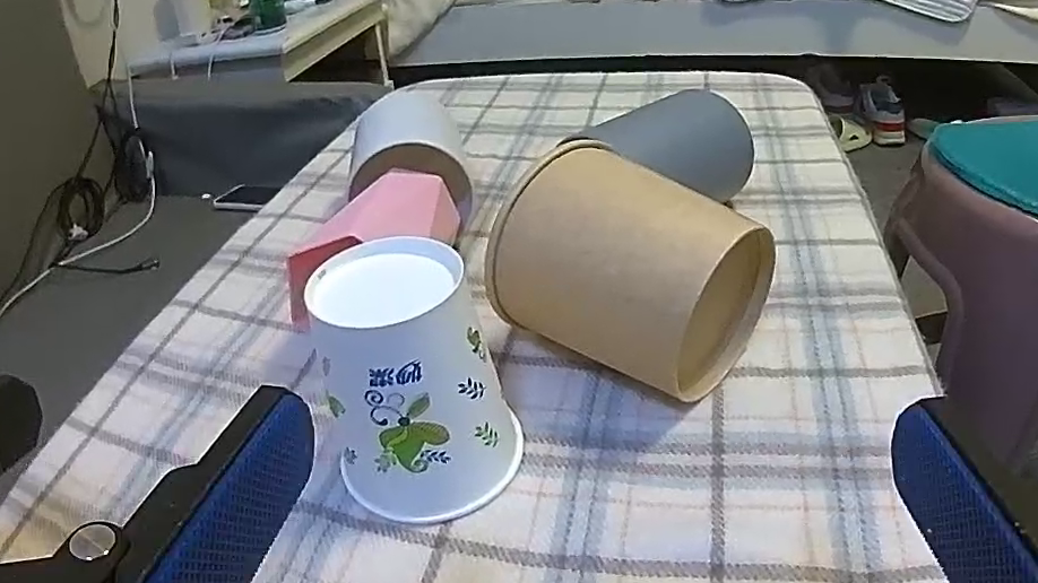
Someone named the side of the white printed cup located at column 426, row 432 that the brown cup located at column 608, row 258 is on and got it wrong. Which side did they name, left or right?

left

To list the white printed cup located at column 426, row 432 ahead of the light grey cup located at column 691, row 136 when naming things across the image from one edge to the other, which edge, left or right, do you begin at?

left

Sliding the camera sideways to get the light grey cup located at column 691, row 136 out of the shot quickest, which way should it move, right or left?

left

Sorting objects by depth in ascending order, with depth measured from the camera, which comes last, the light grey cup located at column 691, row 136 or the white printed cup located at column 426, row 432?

the light grey cup

